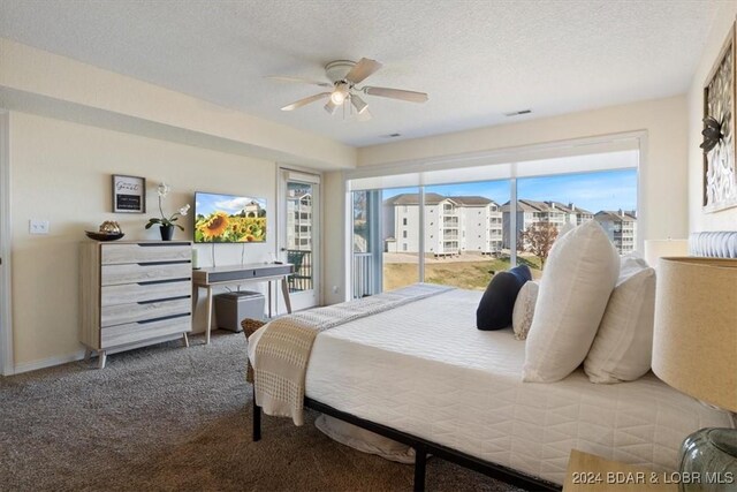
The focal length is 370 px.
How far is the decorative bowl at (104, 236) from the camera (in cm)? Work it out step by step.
Endpoints: (85, 233), (124, 235)
True span ≈ 35.5 cm
Span in pixels = √((124 - 85)² + (235 - 233)²) = 39 px
Depth = focal length × true span / span in pixels = 370 × 35.5 / 39 = 336.8 cm
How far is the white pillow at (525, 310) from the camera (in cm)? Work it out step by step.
Endpoints: (530, 280), (517, 339)
True span ≈ 32.0 cm
Span in pixels = √((530 - 517)² + (339 - 280)²) = 60 px
Depth = focal length × true span / span in pixels = 370 × 32.0 / 60 = 197.3 cm
